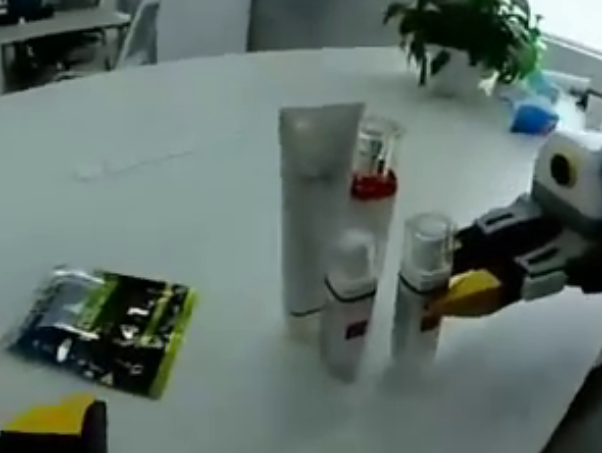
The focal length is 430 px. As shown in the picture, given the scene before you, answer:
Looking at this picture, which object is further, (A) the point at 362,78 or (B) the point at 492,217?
(A) the point at 362,78

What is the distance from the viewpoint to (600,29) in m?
1.732

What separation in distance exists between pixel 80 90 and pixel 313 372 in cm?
87.4

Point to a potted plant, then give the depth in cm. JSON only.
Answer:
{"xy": [468, 43], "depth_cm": 89.5}

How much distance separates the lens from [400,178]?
593 mm

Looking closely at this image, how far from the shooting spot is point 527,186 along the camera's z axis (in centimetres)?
60.5

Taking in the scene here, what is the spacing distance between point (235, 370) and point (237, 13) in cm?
313.8

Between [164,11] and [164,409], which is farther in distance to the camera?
[164,11]

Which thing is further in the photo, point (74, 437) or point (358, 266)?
point (358, 266)

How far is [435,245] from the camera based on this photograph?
0.824 ft

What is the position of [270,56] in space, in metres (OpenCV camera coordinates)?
(-0.104, -0.514, 1.244)

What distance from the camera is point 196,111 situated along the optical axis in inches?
30.30

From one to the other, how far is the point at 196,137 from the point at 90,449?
2.036 feet

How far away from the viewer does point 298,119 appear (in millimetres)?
237

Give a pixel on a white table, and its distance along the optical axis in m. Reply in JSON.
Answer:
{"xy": [9, 211], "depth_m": 0.458}

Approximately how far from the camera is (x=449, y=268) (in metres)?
0.263

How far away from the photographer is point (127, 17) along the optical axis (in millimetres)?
2190

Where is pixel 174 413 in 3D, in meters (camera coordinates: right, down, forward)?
(-0.091, 0.128, 0.272)

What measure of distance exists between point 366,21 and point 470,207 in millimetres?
2762
